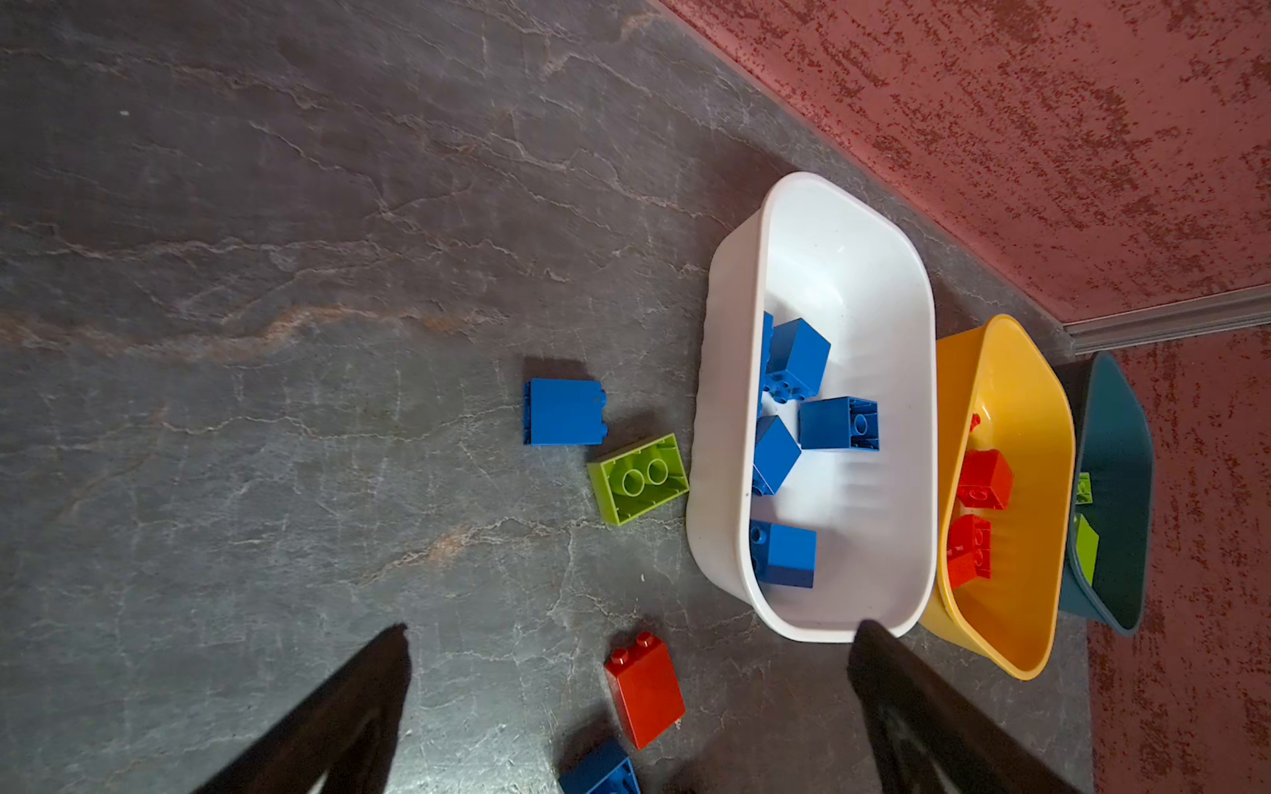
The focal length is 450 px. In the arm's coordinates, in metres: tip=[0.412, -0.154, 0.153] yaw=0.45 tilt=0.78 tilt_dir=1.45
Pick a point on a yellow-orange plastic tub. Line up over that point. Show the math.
Yellow-orange plastic tub: at (1017, 593)
Going straight down, the gripper lands at: (486, 553)
Error right in the picture: about 0.420 m
Error up in the picture: about -0.055 m
Picture right, in the arm's axes = (cos(yaw), sin(yaw)) = (cos(0.45), sin(0.45)) = (0.900, 0.435)
Picture up, in the arm's axes = (-sin(yaw), cos(yaw)) = (-0.435, 0.900)
Move = error right * picture right + error up * picture up = 0.420 * (0.900, 0.435) + (-0.055) * (-0.435, 0.900) = (0.402, 0.133) m
Target = tip + move = (0.412, -0.154) + (0.402, 0.133) = (0.814, -0.021) m
Distance to move = sqrt(0.402^2 + 0.133^2) = 0.423 m
Lined up before moving (within 0.02 m)? 0.423 >= 0.02, so no
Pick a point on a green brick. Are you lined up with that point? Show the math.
Green brick: at (637, 478)
Going straight down, the gripper lands at: (486, 553)
Error right in the picture: about 0.074 m
Error up in the picture: about 0.034 m
Picture right, in the arm's axes = (cos(yaw), sin(yaw)) = (cos(0.45), sin(0.45)) = (0.900, 0.435)
Picture up, in the arm's axes = (-sin(yaw), cos(yaw)) = (-0.435, 0.900)
Move = error right * picture right + error up * picture up = 0.074 * (0.900, 0.435) + 0.034 * (-0.435, 0.900) = (0.052, 0.063) m
Target = tip + move = (0.412, -0.154) + (0.052, 0.063) = (0.464, -0.091) m
Distance to move = sqrt(0.052^2 + 0.063^2) = 0.082 m
Lined up (within 0.02 m)? 0.082 >= 0.02, so no
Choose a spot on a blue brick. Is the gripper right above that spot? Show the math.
Blue brick: at (563, 417)
Going straight down, the gripper lands at: (486, 553)
Error right in the picture: about 0.032 m
Error up in the picture: about 0.062 m
Picture right, in the arm's axes = (cos(yaw), sin(yaw)) = (cos(0.45), sin(0.45)) = (0.900, 0.435)
Picture up, in the arm's axes = (-sin(yaw), cos(yaw)) = (-0.435, 0.900)
Move = error right * picture right + error up * picture up = 0.032 * (0.900, 0.435) + 0.062 * (-0.435, 0.900) = (0.002, 0.070) m
Target = tip + move = (0.412, -0.154) + (0.002, 0.070) = (0.414, -0.084) m
Distance to move = sqrt(0.002^2 + 0.070^2) = 0.070 m
Lined up (within 0.02 m)? 0.070 >= 0.02, so no
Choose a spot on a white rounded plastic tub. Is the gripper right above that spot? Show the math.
White rounded plastic tub: at (818, 260)
Going straight down, the gripper lands at: (486, 553)
Error right in the picture: about 0.228 m
Error up in the picture: about 0.184 m
Picture right, in the arm's axes = (cos(yaw), sin(yaw)) = (cos(0.45), sin(0.45)) = (0.900, 0.435)
Picture up, in the arm's axes = (-sin(yaw), cos(yaw)) = (-0.435, 0.900)
Move = error right * picture right + error up * picture up = 0.228 * (0.900, 0.435) + 0.184 * (-0.435, 0.900) = (0.125, 0.265) m
Target = tip + move = (0.412, -0.154) + (0.125, 0.265) = (0.537, 0.111) m
Distance to move = sqrt(0.125^2 + 0.265^2) = 0.293 m
Lined up (within 0.02 m)? 0.293 >= 0.02, so no
